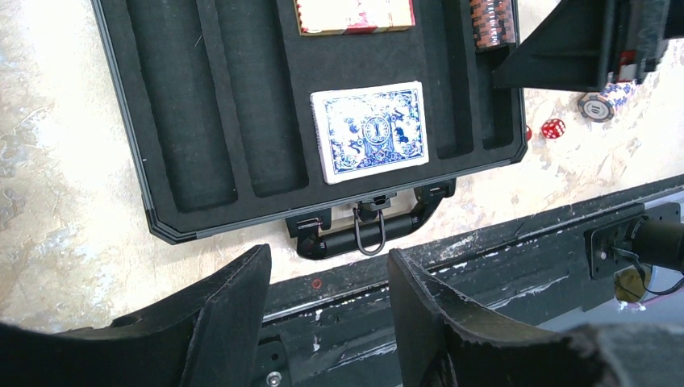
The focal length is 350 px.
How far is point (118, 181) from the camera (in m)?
0.262
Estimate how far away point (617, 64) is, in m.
0.219
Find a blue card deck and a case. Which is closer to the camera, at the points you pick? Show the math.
Blue card deck: at (369, 118), depth ≈ 26.6 cm
Case: at (219, 72), depth ≈ 23.0 cm
Compare the depths: 23.0 < 26.6
Answer: case
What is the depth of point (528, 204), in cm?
42.2
